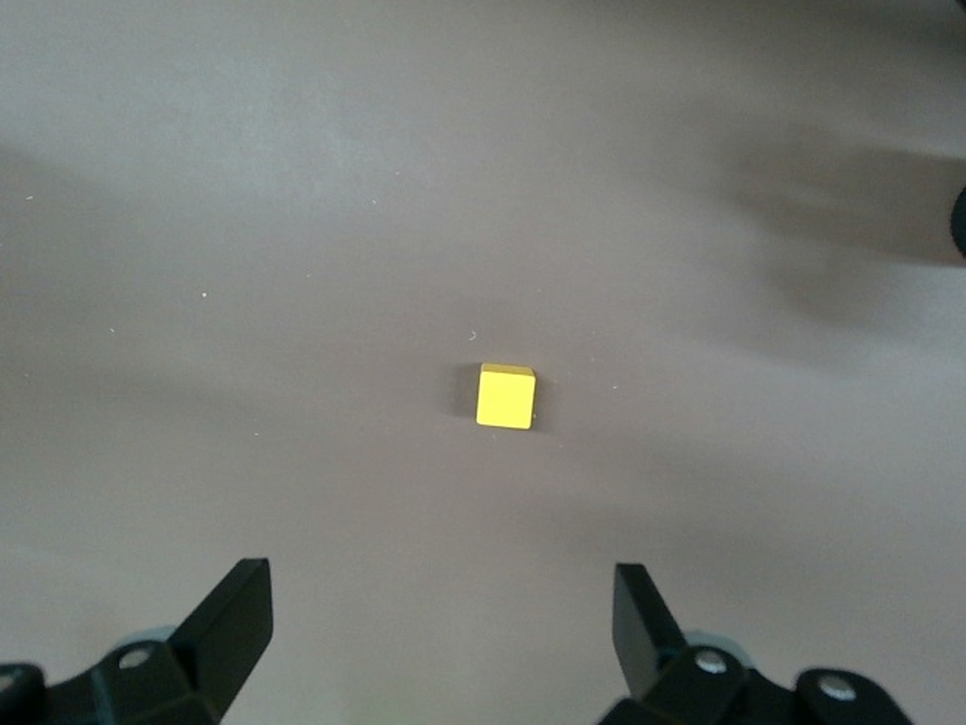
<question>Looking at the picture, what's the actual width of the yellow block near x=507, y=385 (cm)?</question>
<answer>Roughly 5.1 cm.</answer>
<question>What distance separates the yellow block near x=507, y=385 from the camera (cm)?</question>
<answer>Roughly 53.0 cm.</answer>
